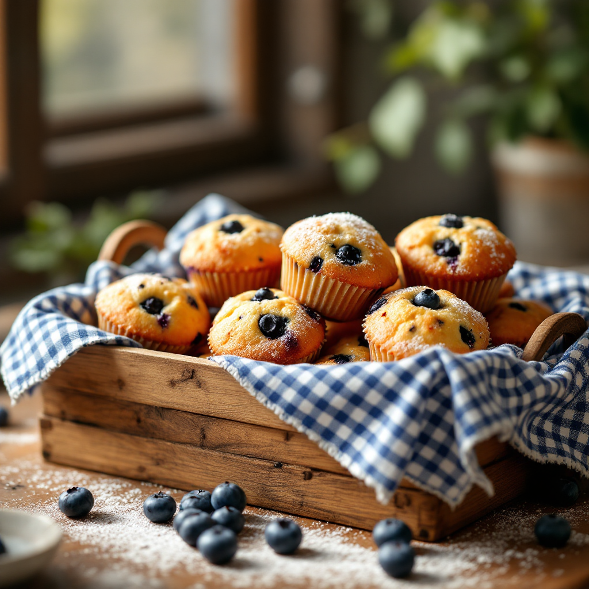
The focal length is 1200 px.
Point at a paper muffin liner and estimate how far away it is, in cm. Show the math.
Position in the image: (461, 288)
Opposite edges: (405, 276), (498, 295)
Size in pixels = sqrt((498 - 405)^2 + (295 - 276)^2) = 95 px
Real size ≈ 4.3 cm
Depth = focal length * real size / size in pixels = 1200 * 4.3 / 95 = 54.3 cm
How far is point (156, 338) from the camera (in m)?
0.534
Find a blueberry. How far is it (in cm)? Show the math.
Position in the image: (218, 544)
Opposite edges: (197, 544), (237, 544)
Size in pixels = 237 - 197 = 40 px
Real size ≈ 1.5 cm
Depth = focal length * real size / size in pixels = 1200 * 1.5 / 40 = 45.0 cm
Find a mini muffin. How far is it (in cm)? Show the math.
Position in the image: (423, 324)
Opposite edges: (364, 325), (485, 322)
Size in pixels = sqrt((485 - 364)^2 + (325 - 322)^2) = 121 px
Real size ≈ 5.0 cm
Depth = focal length * real size / size in pixels = 1200 * 5.0 / 121 = 49.6 cm
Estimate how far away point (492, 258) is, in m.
0.538
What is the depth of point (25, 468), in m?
0.548
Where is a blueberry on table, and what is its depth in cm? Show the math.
Position in the image: (391, 531)
Opposite edges: (372, 532), (410, 531)
Size in pixels = sqrt((410 - 372)^2 + (532 - 531)^2) = 38 px
Real size ≈ 1.5 cm
Depth = focal length * real size / size in pixels = 1200 * 1.5 / 38 = 47.4 cm
